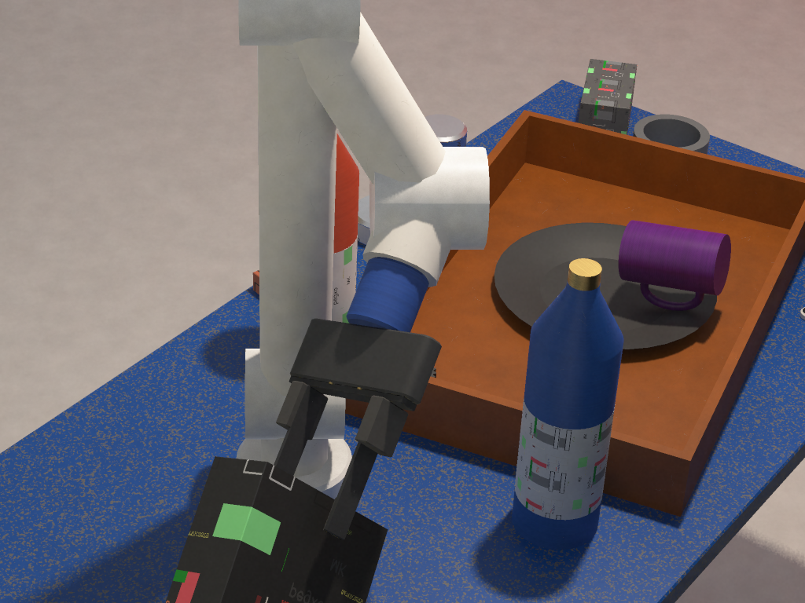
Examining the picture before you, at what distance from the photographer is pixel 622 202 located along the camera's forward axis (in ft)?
7.628

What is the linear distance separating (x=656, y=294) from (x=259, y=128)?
2.441 feet

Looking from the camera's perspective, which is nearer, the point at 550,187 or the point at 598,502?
the point at 598,502

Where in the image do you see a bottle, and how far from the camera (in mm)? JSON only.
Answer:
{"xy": [567, 414], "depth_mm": 1689}

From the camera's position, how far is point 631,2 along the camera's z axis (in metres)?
4.713

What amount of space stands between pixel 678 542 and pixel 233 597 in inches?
22.60

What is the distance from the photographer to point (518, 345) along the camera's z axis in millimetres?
2062

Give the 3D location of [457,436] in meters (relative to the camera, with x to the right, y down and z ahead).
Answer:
(0.058, 0.144, 1.903)

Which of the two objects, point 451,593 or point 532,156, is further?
point 532,156

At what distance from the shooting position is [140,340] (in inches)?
134.42

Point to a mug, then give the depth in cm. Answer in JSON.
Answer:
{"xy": [674, 261], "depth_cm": 204.5}

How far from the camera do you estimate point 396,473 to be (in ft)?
6.143

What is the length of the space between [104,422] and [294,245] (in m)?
0.419

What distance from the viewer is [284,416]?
1.532 metres

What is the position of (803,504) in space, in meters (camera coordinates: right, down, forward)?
(0.694, 0.352, 3.105)

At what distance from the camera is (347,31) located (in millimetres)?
1455

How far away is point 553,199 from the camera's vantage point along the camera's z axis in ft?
7.626

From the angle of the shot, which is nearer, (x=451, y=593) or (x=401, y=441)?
(x=451, y=593)

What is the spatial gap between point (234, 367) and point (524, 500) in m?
0.407
